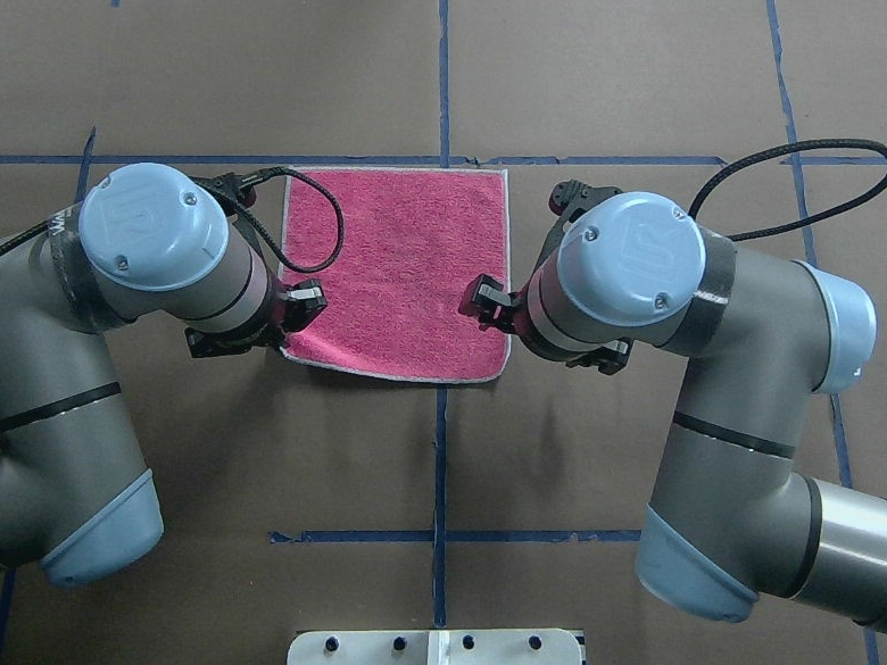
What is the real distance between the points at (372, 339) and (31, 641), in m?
0.409
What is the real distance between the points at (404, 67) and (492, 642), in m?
0.619
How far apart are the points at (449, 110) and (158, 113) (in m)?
0.335
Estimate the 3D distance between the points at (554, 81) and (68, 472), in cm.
66.4
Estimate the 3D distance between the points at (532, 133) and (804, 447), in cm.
43.6
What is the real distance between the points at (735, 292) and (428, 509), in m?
0.418
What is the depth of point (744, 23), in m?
0.970
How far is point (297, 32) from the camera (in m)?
0.953
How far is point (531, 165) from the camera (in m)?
0.896
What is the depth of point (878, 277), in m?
0.852
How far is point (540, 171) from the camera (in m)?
0.894
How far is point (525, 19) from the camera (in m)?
0.972
